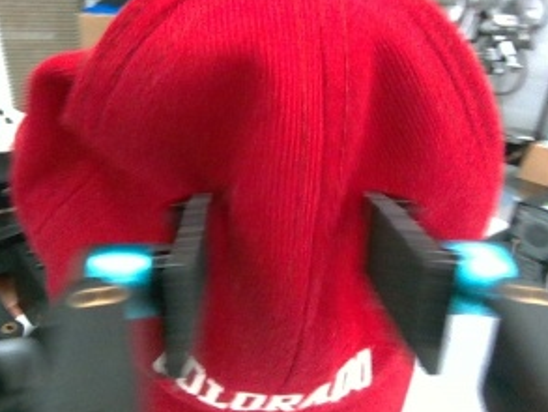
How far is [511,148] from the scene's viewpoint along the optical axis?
9.629 ft

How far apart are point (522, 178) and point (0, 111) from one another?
2813mm

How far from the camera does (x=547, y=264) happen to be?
4.817 ft

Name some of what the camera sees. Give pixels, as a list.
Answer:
- red beanie (270, 190)

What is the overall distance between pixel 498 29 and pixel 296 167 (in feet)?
10.488

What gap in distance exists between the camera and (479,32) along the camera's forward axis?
284.4 cm

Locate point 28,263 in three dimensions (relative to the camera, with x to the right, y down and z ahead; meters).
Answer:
(-0.128, 0.030, 0.202)

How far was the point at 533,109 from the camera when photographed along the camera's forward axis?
301.5cm

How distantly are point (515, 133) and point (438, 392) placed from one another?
3281 mm

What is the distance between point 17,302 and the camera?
0.216m

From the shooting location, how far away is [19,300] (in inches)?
8.44

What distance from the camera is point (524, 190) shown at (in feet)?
8.121

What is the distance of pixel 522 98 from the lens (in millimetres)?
3068

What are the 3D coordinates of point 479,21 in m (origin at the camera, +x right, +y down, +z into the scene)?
(1.381, -1.243, 2.840)
